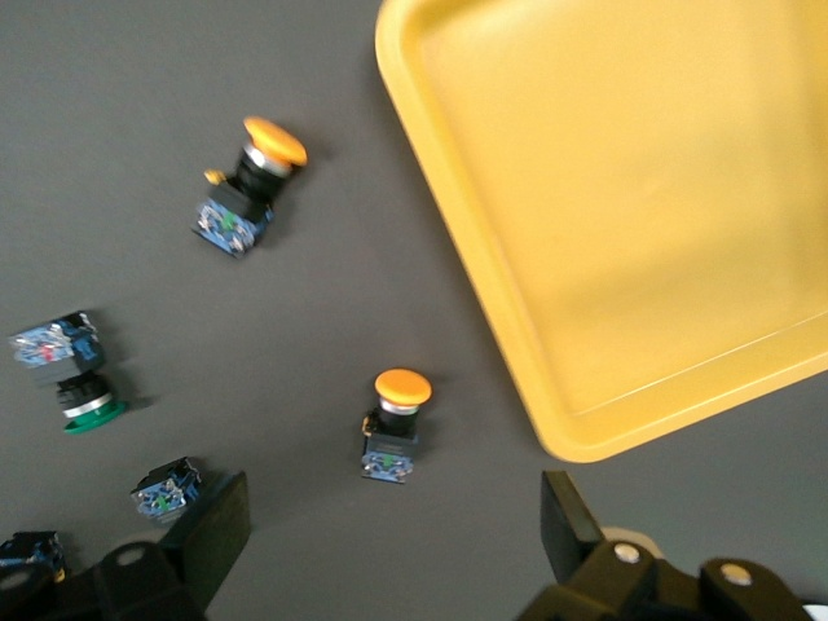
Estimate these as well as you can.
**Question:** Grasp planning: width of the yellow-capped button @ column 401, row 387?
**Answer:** 40 mm

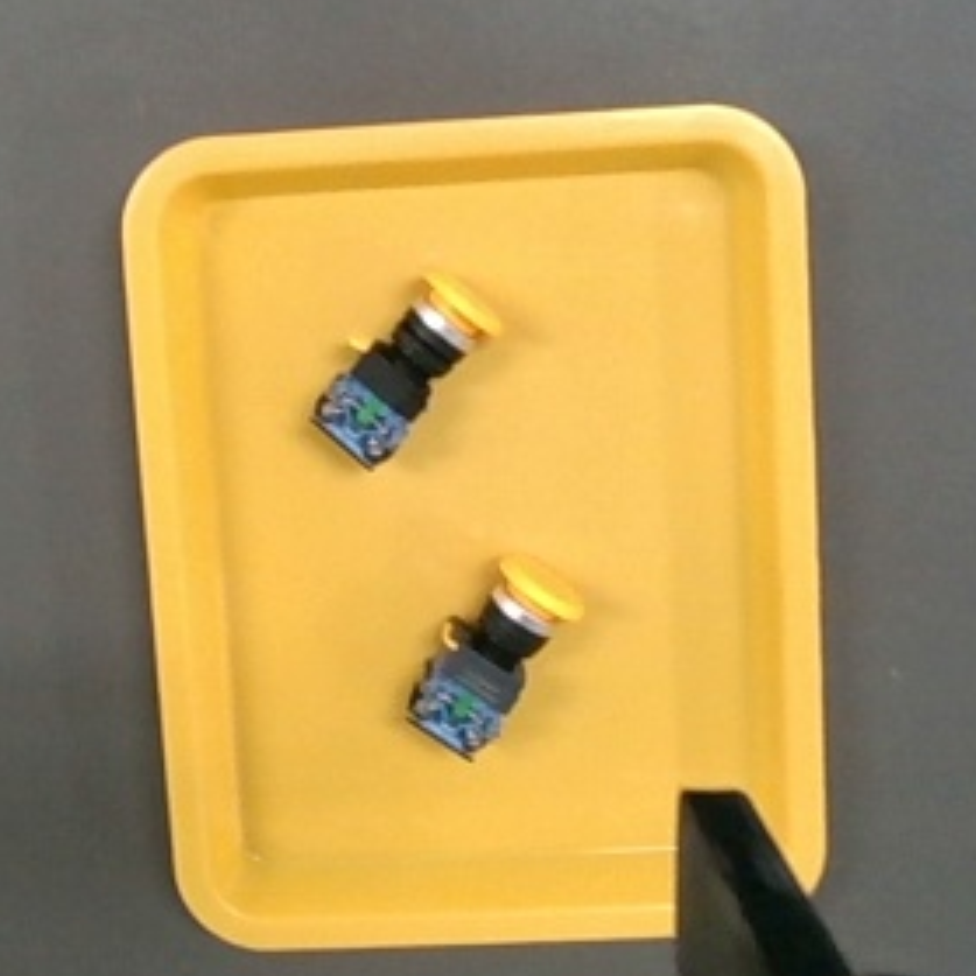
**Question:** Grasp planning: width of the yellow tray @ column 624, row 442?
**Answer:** 266 mm

